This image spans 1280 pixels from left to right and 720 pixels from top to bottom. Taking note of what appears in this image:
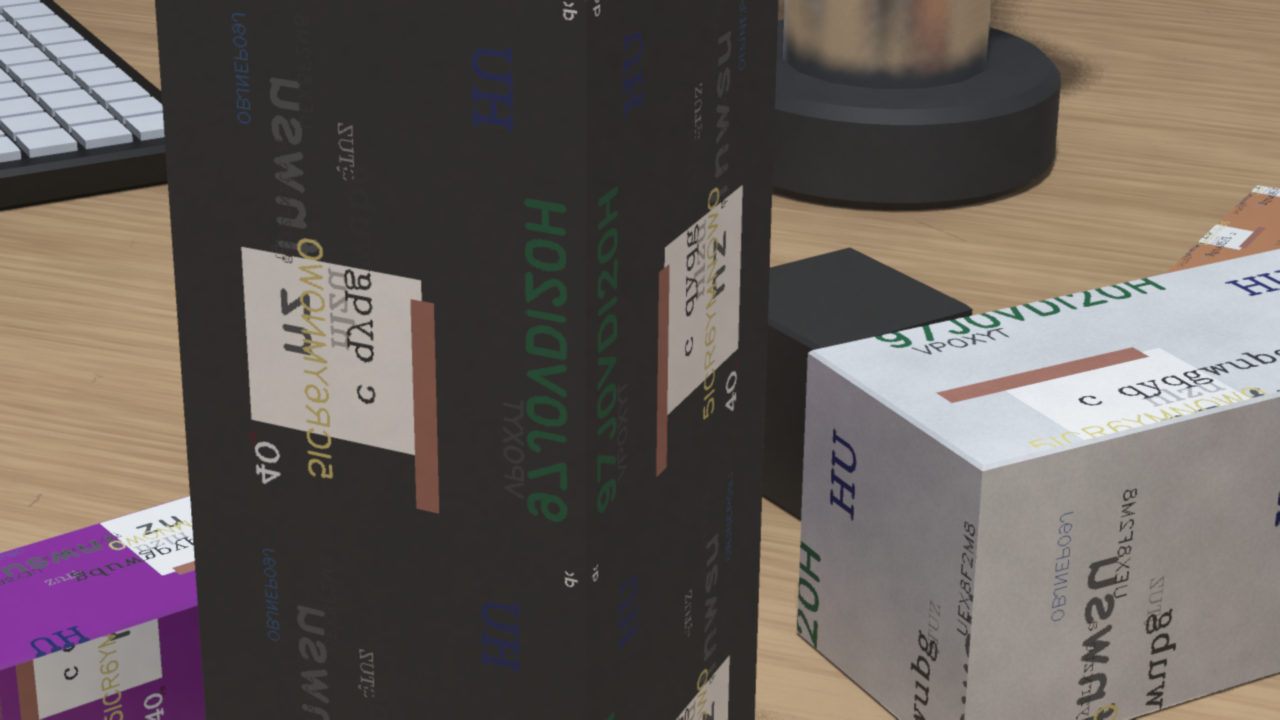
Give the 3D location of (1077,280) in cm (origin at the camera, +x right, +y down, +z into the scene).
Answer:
(13.5, -2.5, 77.8)

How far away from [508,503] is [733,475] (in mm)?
64

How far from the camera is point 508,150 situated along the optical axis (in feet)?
1.197

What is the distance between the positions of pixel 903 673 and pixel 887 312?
11.8cm

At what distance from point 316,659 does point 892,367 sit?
17.1 cm

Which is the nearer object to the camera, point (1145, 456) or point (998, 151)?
point (1145, 456)

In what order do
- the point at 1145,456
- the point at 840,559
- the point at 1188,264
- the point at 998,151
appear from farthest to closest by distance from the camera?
the point at 998,151, the point at 1188,264, the point at 840,559, the point at 1145,456

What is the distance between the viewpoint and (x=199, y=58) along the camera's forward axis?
382 millimetres

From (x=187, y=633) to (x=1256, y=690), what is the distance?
9.22 inches

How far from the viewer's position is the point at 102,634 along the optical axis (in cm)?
49.8

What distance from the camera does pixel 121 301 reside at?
29.73 inches

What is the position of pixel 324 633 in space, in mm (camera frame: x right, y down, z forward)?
(-52, 45, 414)

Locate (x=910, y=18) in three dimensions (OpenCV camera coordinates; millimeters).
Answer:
(89, -113, 829)

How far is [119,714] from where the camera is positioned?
507 mm

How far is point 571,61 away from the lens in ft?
1.164

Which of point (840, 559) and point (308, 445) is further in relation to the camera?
point (840, 559)

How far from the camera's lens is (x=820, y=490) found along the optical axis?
1.823ft

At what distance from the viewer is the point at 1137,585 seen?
531 mm

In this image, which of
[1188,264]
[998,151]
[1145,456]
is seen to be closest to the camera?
[1145,456]

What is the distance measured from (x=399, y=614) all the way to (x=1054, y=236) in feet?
1.472

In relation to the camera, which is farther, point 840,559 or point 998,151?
point 998,151

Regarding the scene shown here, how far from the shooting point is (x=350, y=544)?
40.5 centimetres

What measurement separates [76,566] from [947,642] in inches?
7.14
